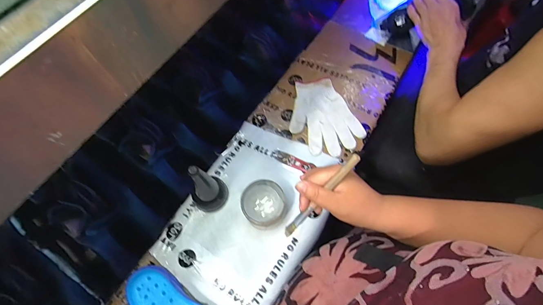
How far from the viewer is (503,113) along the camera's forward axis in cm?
42.1

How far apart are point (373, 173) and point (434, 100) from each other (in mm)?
317

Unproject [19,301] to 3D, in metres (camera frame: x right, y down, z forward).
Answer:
(-0.460, 0.272, 0.533)

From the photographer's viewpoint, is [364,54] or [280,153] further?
[364,54]

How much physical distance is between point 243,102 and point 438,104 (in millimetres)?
448

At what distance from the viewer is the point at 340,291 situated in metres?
0.34

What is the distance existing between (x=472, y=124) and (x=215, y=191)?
1.492ft

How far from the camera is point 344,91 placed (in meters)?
0.68

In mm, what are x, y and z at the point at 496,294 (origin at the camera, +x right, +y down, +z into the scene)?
(168, 106, 213)

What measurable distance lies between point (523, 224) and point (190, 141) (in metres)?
0.63

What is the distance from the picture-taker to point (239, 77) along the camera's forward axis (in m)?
0.77

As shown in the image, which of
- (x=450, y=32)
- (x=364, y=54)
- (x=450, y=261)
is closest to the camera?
(x=450, y=261)

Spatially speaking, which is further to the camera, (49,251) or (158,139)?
(49,251)

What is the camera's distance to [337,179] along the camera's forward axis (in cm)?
35.9

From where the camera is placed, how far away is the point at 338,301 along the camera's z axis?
1.091 feet

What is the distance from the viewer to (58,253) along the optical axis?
0.81m

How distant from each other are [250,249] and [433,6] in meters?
0.63

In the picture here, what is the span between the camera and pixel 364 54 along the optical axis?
73.9 cm

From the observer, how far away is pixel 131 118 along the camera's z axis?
67.6 centimetres

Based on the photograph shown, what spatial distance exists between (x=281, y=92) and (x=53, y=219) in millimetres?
555

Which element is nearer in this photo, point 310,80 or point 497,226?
point 497,226

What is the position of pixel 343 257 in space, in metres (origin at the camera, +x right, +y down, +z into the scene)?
(0.097, 0.141, 0.385)

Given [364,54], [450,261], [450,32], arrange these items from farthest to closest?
[364,54]
[450,32]
[450,261]
